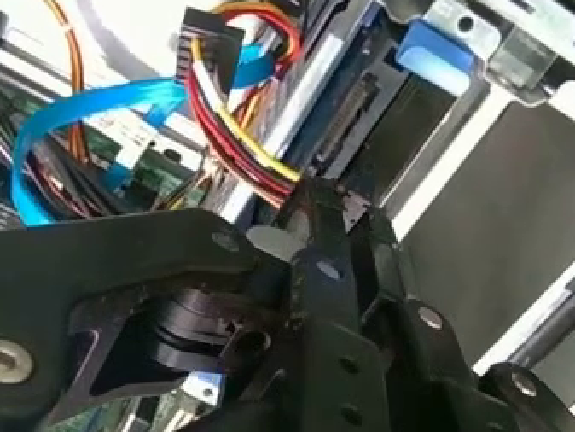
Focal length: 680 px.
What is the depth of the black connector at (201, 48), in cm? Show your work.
Actual size ≈ 1.5 cm
Edge pixels: (179, 43), (237, 57)
Size in the image = √((237 - 179)² + (57 - 43)²) = 60 px
Distance = focal length · actual size / size in the image = 680 · 1.5 / 60 = 17.0 cm
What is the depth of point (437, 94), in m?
0.159
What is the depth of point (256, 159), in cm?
16.2
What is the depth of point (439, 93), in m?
0.159
